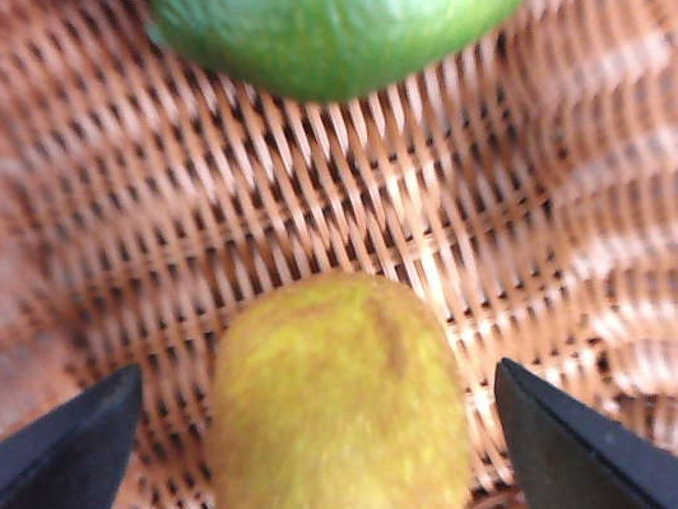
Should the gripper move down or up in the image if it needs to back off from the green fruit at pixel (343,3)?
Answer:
down
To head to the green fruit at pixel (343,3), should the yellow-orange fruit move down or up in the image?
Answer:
up
